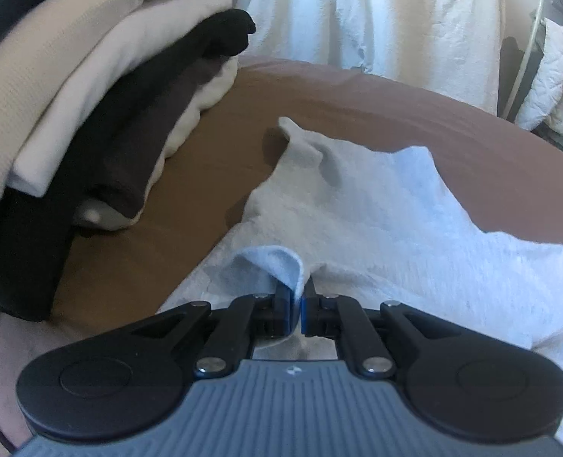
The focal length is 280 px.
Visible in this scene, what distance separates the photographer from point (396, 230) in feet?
0.694

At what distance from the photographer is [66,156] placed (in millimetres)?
114

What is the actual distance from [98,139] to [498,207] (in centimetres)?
39.4

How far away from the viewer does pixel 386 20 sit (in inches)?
19.50

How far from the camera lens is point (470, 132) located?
1.274ft

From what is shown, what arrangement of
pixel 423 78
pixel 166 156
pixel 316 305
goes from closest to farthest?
pixel 316 305
pixel 166 156
pixel 423 78

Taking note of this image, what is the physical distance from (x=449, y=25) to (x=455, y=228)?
0.652 meters

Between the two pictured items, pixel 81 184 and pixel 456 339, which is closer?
pixel 456 339

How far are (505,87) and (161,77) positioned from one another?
108.9 cm

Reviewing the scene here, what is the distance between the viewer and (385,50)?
54.4cm

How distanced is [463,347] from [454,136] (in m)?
0.417

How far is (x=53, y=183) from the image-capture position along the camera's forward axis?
0.110 m

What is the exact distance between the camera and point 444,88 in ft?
1.953

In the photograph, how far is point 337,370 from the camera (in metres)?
0.061

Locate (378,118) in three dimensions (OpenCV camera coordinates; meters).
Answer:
(0.138, -0.157, 0.366)

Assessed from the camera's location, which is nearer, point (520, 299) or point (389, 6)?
point (520, 299)

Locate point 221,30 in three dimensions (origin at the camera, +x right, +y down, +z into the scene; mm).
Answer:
(-67, -211, 244)

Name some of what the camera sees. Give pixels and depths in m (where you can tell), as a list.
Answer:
- white quilted jacket (555, 81)
- brown bed cover (221, 161): 0.276 m
- pale blue-white garment (384, 218)
